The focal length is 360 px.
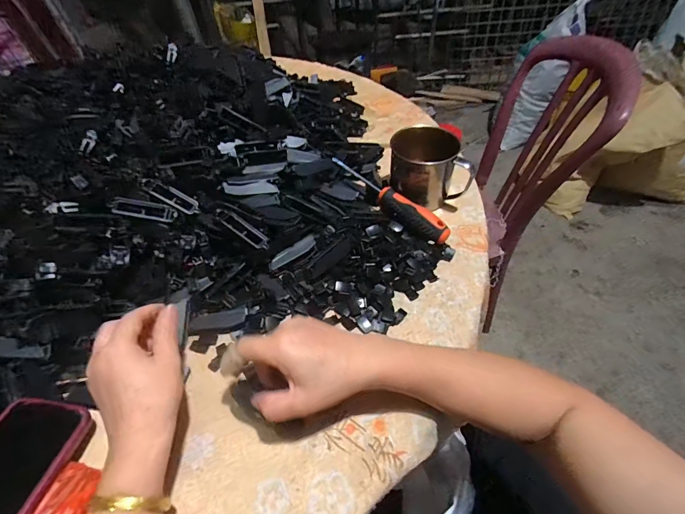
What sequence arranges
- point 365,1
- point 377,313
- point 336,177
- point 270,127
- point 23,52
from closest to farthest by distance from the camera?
point 377,313, point 270,127, point 336,177, point 23,52, point 365,1

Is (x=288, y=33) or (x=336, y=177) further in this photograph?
(x=288, y=33)

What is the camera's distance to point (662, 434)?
1.029 m

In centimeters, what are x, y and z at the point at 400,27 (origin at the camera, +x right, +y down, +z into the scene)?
(32.1, -126.6, 196.0)

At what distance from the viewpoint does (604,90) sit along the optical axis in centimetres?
59.1

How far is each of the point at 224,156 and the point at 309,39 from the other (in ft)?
5.857

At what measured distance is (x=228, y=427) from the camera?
0.344 metres

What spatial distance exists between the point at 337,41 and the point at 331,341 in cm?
181.7

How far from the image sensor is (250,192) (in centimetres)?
44.3

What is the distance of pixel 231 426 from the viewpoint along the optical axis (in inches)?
13.54

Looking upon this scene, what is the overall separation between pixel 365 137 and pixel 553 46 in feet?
1.435

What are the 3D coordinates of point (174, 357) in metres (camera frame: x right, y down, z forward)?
(-0.142, 0.085, 0.300)

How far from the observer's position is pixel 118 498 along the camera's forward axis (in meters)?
0.244

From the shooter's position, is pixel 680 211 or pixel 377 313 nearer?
pixel 377 313

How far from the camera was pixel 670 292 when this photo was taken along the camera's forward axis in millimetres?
1262

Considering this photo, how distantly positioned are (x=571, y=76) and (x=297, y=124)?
0.550m

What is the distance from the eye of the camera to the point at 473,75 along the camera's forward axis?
1776mm

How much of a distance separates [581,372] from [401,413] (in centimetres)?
105.6

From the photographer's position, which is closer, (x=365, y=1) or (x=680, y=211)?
(x=680, y=211)

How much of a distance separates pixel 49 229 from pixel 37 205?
2.8cm

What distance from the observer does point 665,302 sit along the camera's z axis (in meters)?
1.304

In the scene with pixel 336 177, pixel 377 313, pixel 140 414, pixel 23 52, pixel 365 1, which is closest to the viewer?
pixel 140 414

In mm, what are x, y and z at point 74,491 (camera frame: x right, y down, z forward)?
(-222, 194, 294)
